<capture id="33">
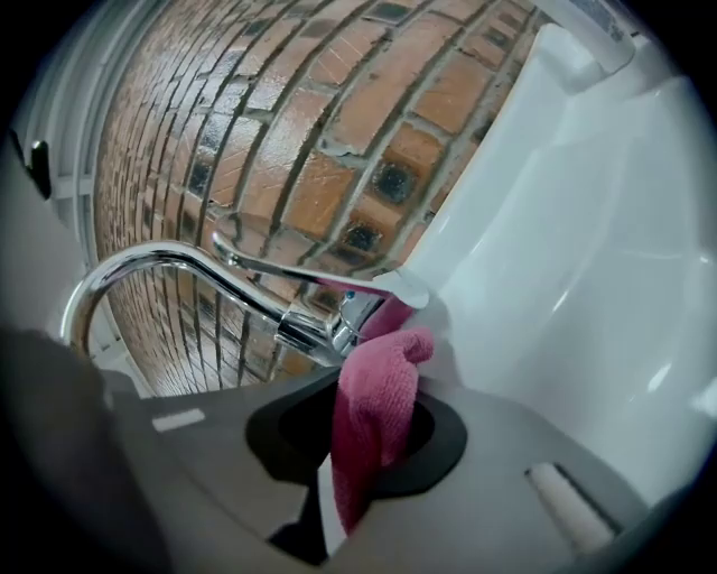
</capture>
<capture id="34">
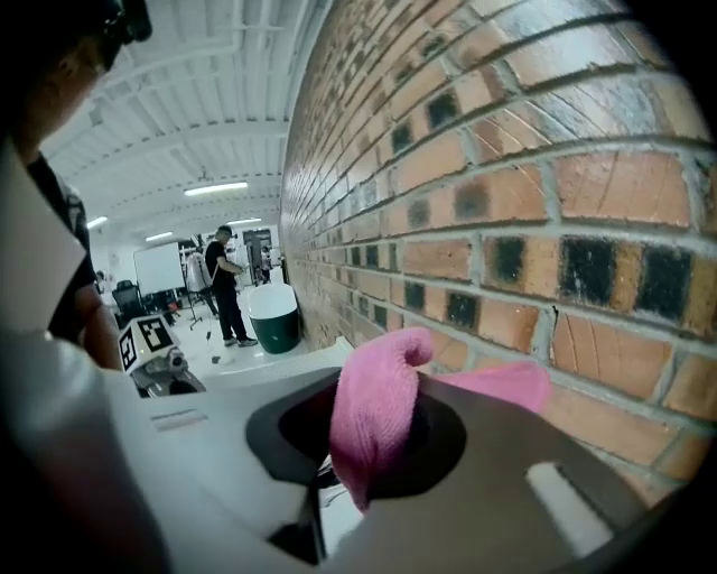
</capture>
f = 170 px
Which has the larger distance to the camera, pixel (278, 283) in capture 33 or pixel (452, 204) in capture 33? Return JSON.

{"value": "pixel (278, 283) in capture 33"}

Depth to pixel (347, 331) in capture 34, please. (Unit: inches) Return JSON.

{"value_in": 22.2}

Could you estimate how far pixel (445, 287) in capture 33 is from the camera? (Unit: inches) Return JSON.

{"value_in": 5.3}

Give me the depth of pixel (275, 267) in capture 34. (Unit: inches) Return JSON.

{"value_in": 154.3}

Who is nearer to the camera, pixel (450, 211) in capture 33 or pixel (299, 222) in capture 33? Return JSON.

{"value": "pixel (450, 211) in capture 33"}

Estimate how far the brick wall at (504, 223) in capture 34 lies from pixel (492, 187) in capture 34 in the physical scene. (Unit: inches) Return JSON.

{"value_in": 1.4}

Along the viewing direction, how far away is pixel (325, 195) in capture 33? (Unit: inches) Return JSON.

{"value_in": 6.0}

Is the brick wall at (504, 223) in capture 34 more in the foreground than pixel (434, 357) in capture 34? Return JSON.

{"value": true}

